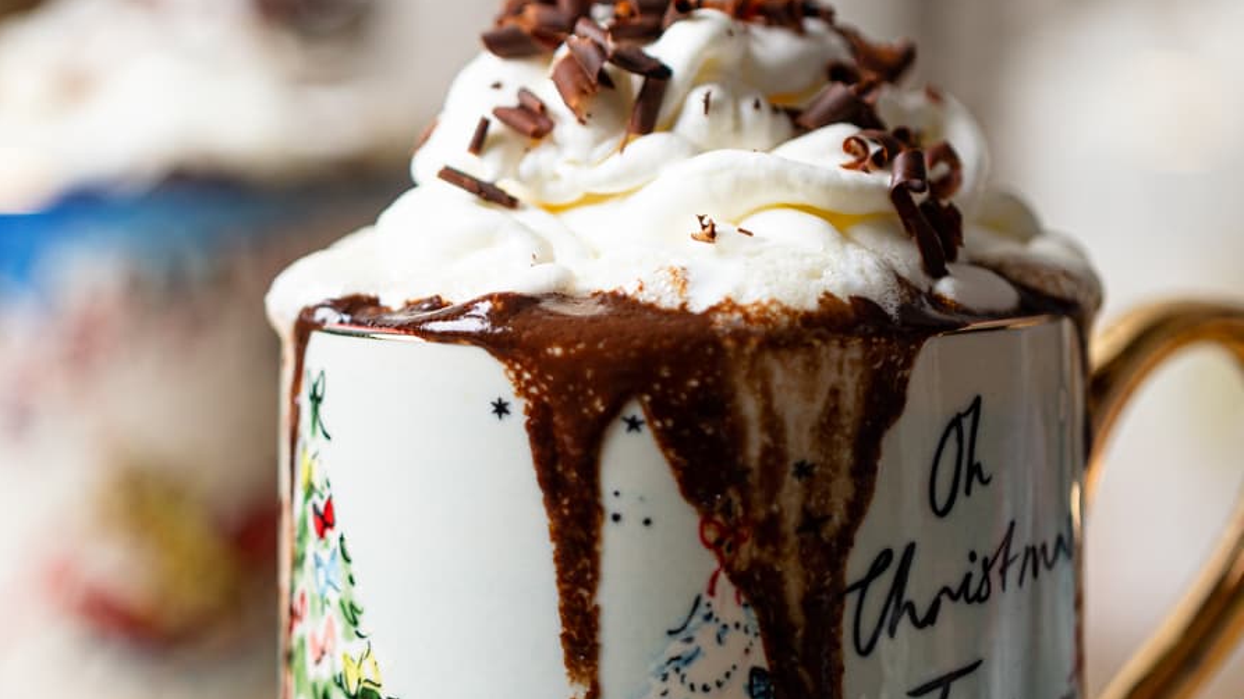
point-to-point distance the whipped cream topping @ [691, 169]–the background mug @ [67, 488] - 15 cm
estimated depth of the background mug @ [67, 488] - 57 cm
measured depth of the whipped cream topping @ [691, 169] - 45 cm
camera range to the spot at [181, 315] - 57 cm
